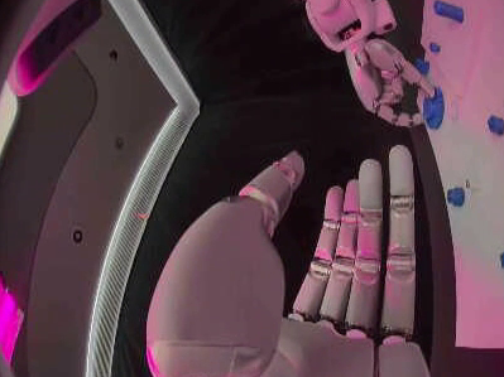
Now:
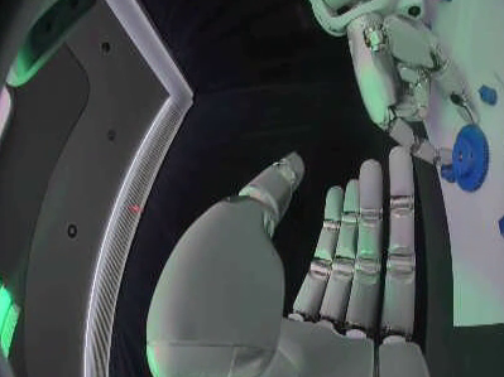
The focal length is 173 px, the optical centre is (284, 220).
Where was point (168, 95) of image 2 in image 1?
[175, 104]
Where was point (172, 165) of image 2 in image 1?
[179, 174]
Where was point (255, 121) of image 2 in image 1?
[262, 133]
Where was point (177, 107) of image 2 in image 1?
[184, 117]
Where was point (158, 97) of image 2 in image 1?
[166, 106]
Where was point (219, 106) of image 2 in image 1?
[226, 116]
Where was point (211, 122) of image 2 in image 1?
[218, 133]
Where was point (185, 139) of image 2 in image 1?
[192, 148]
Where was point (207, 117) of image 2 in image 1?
[214, 127]
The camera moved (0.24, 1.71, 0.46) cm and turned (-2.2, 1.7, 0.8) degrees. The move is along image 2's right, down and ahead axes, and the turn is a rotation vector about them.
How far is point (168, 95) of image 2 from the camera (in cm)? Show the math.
In image 1: (175, 104)
Lens distortion: too large to triangulate
Estimated depth ≈ 106.2 cm
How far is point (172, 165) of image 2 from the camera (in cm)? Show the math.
In image 1: (179, 174)
Lens distortion: too large to triangulate
Estimated depth ≈ 108.9 cm
